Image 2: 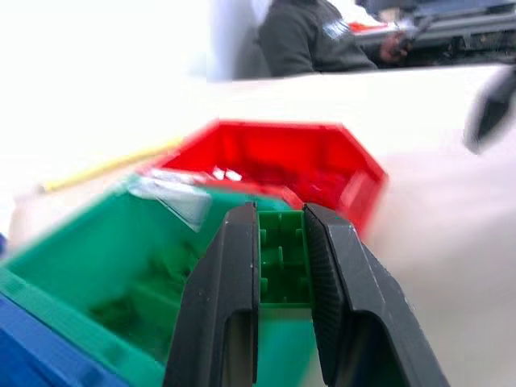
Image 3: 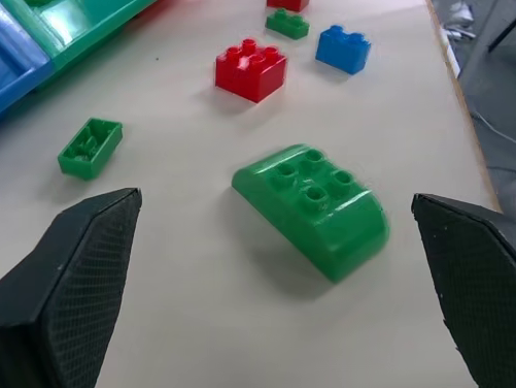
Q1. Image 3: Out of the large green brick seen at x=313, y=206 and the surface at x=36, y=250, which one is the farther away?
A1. The large green brick seen at x=313, y=206

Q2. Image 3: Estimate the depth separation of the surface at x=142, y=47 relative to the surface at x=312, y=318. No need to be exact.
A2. Approx. 14 cm

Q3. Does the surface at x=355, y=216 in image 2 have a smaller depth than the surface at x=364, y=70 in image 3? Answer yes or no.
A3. Yes

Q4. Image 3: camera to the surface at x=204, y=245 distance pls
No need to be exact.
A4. Approx. 16 cm

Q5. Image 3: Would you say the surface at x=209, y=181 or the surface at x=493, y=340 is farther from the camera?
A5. The surface at x=209, y=181

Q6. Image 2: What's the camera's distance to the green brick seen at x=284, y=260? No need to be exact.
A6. Approx. 9 cm

